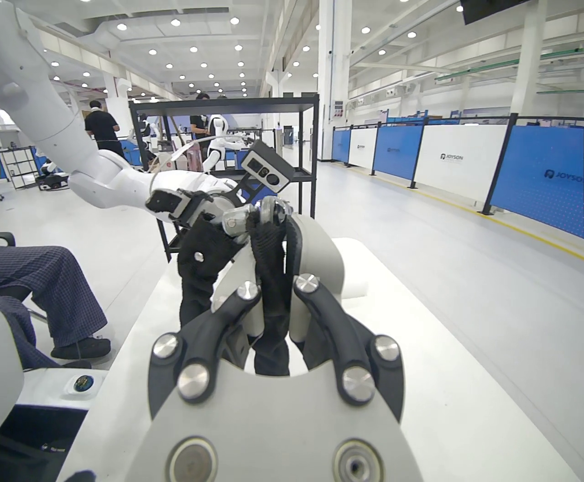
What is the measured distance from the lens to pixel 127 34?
4.313 metres

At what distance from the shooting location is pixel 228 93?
597.4cm

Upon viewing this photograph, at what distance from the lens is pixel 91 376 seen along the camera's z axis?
549 mm

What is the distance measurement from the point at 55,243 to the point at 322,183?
3.707 metres

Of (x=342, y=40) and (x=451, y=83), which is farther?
(x=451, y=83)

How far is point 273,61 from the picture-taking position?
5445 millimetres

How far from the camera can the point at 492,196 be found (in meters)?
2.504

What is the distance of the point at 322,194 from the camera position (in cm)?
339.9

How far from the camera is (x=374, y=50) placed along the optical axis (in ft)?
14.624

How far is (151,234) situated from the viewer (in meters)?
2.146

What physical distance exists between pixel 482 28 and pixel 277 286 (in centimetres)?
599.0

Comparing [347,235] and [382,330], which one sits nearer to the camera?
[382,330]

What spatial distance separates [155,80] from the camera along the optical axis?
559.9 centimetres

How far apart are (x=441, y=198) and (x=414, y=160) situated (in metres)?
0.822

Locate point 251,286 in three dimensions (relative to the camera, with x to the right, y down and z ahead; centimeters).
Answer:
(-1.3, 2.1, 9.1)

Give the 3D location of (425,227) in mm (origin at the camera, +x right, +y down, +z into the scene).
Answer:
(1529, -93, 2262)

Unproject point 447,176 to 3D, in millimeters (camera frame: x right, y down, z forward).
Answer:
(2443, -879, 3075)

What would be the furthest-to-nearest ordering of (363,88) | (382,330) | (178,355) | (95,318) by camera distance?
(363,88) → (95,318) → (382,330) → (178,355)

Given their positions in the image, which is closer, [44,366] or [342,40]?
[44,366]

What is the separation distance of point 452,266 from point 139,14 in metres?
6.495

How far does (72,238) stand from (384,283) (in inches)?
109.47

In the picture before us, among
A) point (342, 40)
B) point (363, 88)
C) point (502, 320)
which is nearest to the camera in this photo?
point (502, 320)

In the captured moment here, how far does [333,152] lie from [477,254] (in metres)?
4.559
